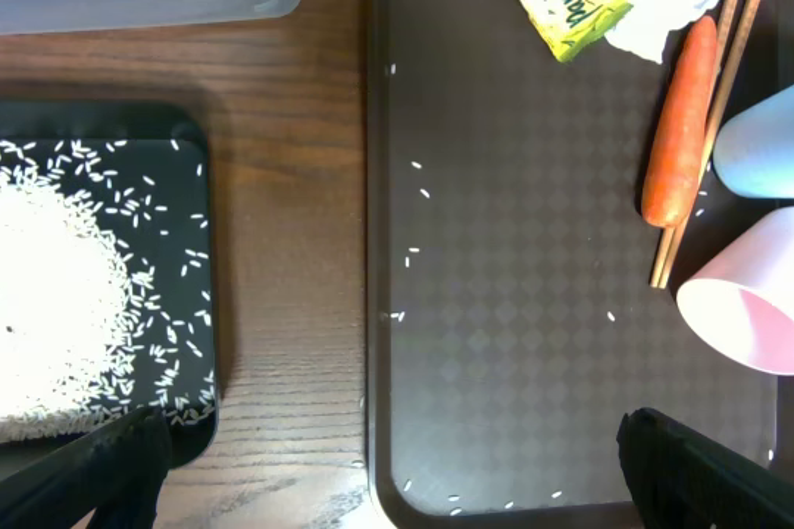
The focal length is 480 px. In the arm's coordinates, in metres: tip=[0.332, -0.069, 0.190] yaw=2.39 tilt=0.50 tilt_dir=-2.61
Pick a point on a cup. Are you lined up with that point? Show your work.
Cup: pixel (780, 299)
Spot straight below the gripper: (347, 327)
Error right in the image ≈ 0.224 m
Error up in the image ≈ 0.021 m
Image right, in the arm's axes = (cos(yaw), sin(yaw)) = (cos(2.39), sin(2.39)) = (-0.731, 0.683)
Image up, in the arm's axes = (-sin(yaw), cos(yaw)) = (-0.683, -0.731)
Move = error right × image right + error up × image up = 0.224 × (-0.731, 0.683) + 0.021 × (-0.683, -0.731) = (-0.178, 0.138) m
New position = tip + move = (0.332, -0.069) + (-0.178, 0.138) = (0.154, 0.069) m
Distance to move = √((-0.178)² + 0.138²) = 0.225 m
Lined up (within 0.02 m)? 0.225 ≥ 0.02, so no
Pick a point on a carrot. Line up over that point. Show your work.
Carrot: pixel (671, 181)
Spot straight below the gripper: (347, 327)
Error right in the image ≈ 0.193 m
Error up in the image ≈ 0.090 m
Image right, in the arm's axes = (cos(yaw), sin(yaw)) = (cos(2.39), sin(2.39)) = (-0.731, 0.683)
Image up, in the arm's axes = (-sin(yaw), cos(yaw)) = (-0.683, -0.731)
Move = error right × image right + error up × image up = 0.193 × (-0.731, 0.683) + 0.090 × (-0.683, -0.731) = (-0.203, 0.066) m
New position = tip + move = (0.332, -0.069) + (-0.203, 0.066) = (0.129, -0.003) m
Distance to move = √((-0.203)² + 0.066²) = 0.213 m
Lined up before moving (within 0.02 m)? 0.213 ≥ 0.02, so no
